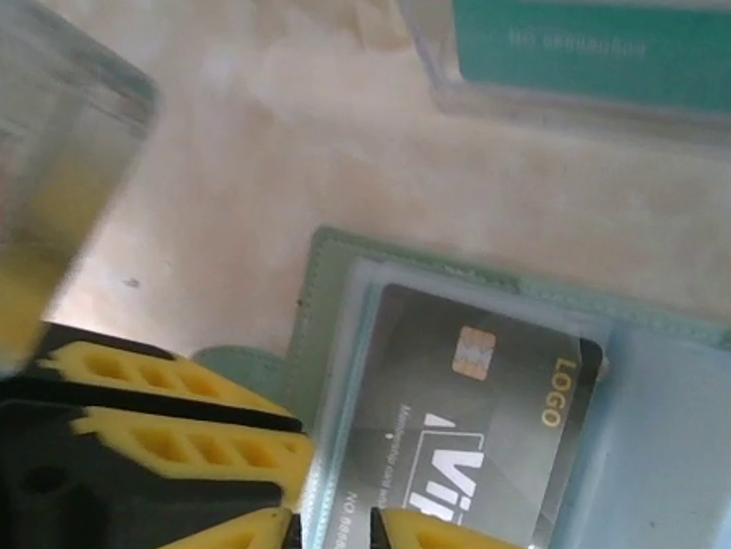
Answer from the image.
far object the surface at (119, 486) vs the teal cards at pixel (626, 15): the teal cards at pixel (626, 15)
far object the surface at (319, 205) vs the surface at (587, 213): the surface at (319, 205)
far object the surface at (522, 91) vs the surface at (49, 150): the surface at (522, 91)
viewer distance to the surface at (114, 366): 135 millimetres
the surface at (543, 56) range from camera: 137 millimetres
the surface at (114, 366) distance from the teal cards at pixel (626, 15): 123 millimetres
